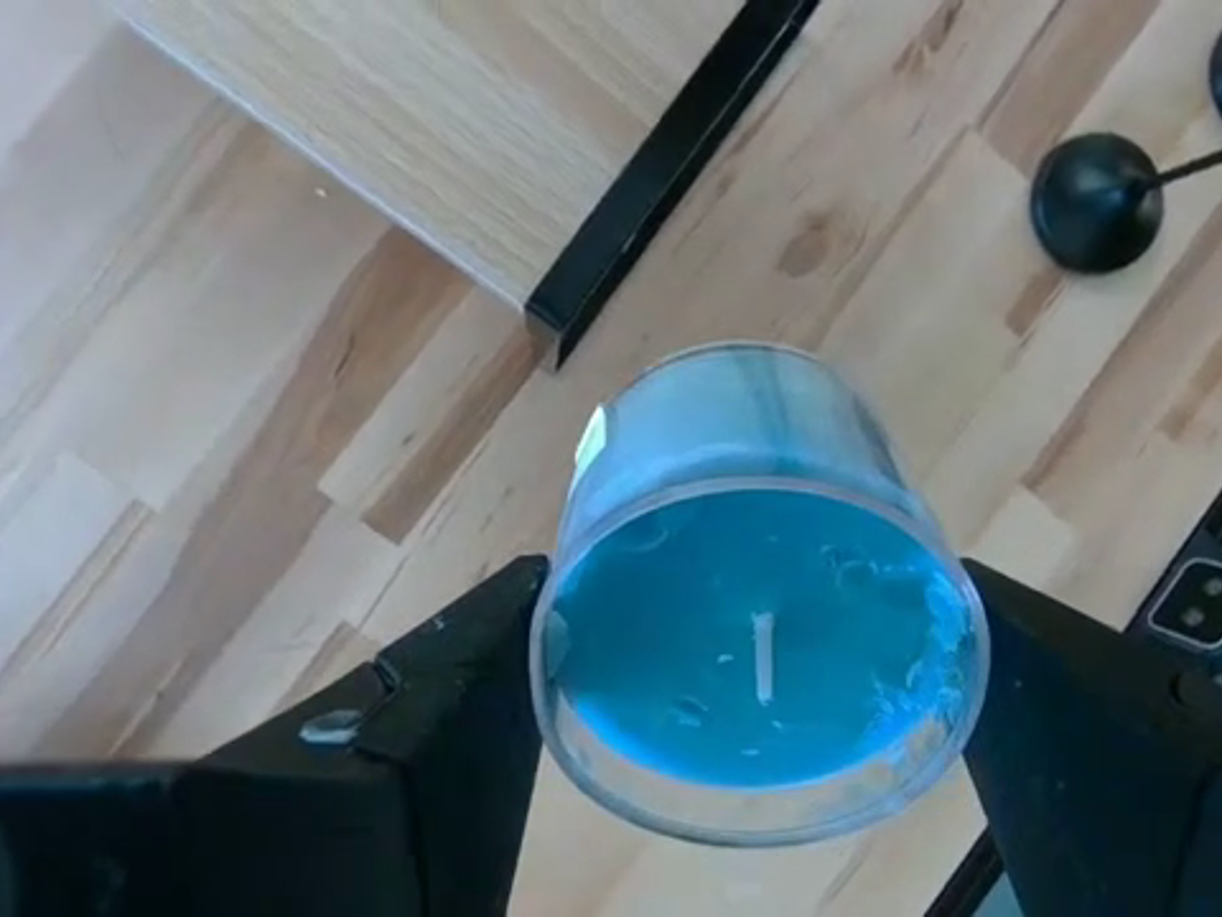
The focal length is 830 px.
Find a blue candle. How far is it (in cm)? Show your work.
Location: (762, 599)
Edge pixels: (556, 547), (988, 658)
Apparent size = sqrt((988 - 556)^2 + (658 - 547)^2) = 446 px
Real size ≈ 4.7 cm
Distance = focal length * real size / apparent size = 830 * 4.7 / 446 = 8.7 cm
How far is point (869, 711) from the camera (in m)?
0.096
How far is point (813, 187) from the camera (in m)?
0.389
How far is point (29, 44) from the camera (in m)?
0.336
